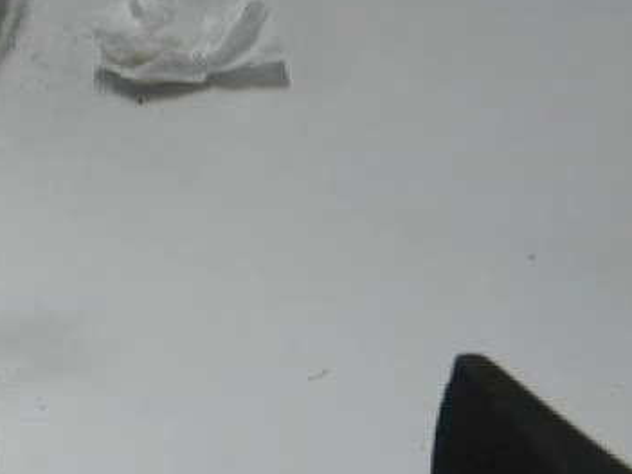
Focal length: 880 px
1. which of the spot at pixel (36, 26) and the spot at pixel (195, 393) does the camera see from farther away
spot at pixel (36, 26)
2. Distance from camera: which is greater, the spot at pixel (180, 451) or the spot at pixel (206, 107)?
spot at pixel (206, 107)
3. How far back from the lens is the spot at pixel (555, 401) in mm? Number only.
379
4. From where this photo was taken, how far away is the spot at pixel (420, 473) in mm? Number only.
351
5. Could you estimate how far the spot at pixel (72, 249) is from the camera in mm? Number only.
389
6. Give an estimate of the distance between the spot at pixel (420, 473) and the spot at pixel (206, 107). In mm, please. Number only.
210
